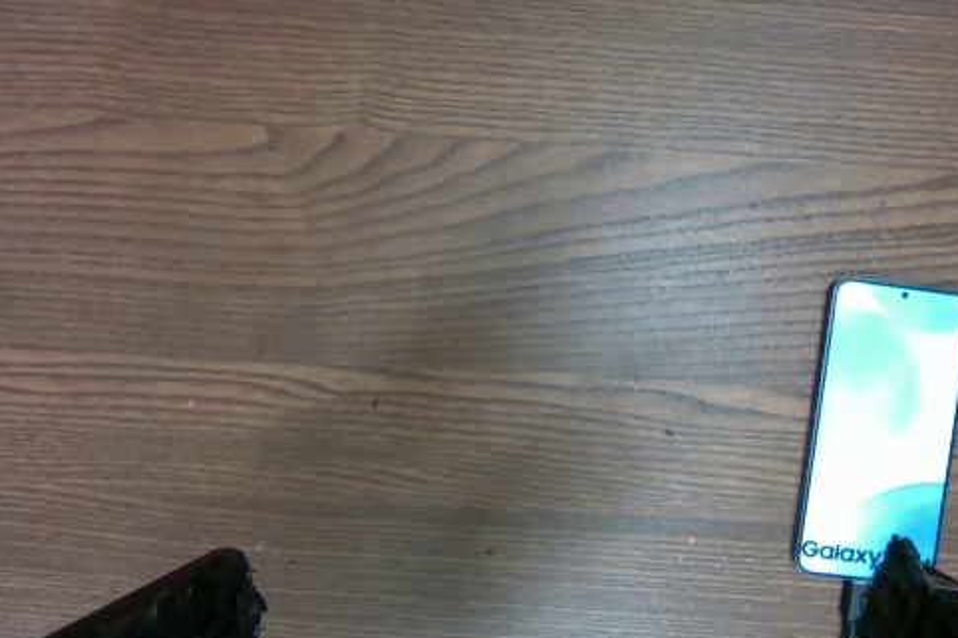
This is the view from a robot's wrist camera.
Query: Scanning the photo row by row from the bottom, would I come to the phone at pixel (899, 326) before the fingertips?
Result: no
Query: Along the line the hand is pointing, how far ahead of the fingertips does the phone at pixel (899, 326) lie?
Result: 24.1 cm
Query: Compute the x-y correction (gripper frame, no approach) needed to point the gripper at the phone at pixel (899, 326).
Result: right by 17.3 cm and down by 6.2 cm
